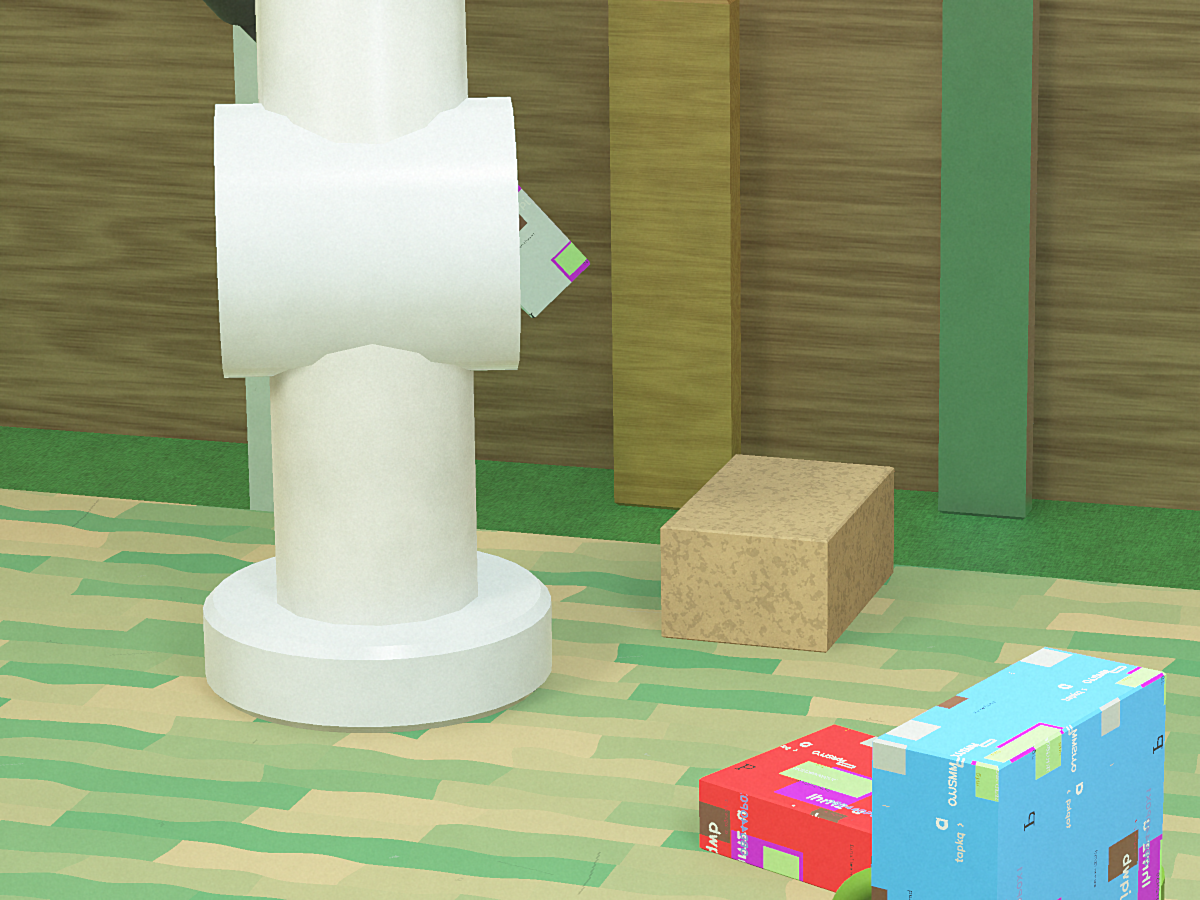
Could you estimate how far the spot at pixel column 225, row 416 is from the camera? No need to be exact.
5.0 m
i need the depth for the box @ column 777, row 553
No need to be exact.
1.8 m
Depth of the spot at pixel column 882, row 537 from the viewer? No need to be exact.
1.9 m
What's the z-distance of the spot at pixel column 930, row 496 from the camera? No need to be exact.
4.8 m
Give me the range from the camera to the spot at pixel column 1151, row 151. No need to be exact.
4.7 m
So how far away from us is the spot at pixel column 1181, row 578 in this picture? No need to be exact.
4.5 m
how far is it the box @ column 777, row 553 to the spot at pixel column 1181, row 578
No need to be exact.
2.8 m
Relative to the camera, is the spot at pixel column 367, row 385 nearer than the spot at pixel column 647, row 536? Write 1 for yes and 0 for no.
1
